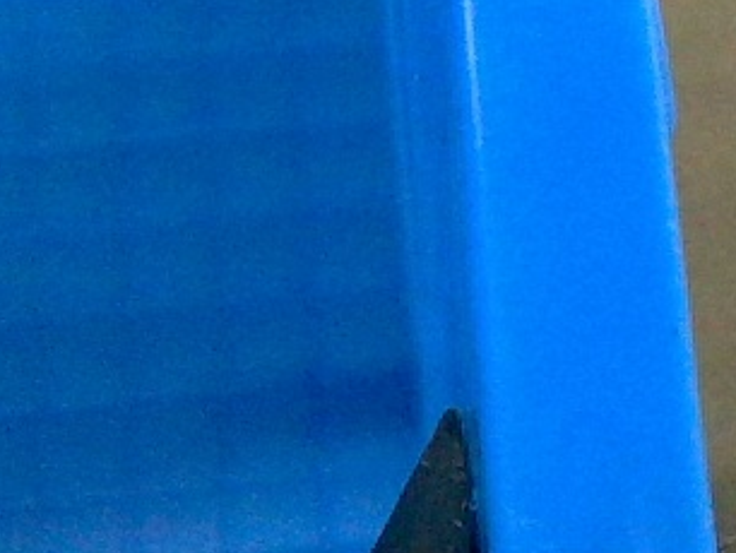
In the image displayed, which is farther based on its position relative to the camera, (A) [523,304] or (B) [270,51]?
(B) [270,51]

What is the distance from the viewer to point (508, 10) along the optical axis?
0.074 m

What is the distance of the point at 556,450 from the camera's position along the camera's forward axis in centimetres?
7.0

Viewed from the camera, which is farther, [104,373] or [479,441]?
[104,373]

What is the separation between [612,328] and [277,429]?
173 mm

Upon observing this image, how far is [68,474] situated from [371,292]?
0.265ft

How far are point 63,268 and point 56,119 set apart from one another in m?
0.036

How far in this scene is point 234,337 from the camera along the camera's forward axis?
23.4cm

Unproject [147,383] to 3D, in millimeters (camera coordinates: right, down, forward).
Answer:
(-50, 25, 232)

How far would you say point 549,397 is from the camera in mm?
71

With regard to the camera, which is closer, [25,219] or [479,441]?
[479,441]

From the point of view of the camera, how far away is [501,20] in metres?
0.074

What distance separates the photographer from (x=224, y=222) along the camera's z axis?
23.5cm

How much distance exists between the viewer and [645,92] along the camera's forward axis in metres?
0.072

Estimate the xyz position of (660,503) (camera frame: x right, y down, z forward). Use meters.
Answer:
(0.021, 0.016, 0.069)

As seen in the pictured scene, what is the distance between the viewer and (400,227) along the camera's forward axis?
0.245 metres

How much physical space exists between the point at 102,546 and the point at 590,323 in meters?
0.186

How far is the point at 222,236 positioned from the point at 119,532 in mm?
71

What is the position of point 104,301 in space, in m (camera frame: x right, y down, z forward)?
(-0.060, 0.006, 0.233)

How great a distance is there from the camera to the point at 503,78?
73 mm

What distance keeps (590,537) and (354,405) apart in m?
0.172
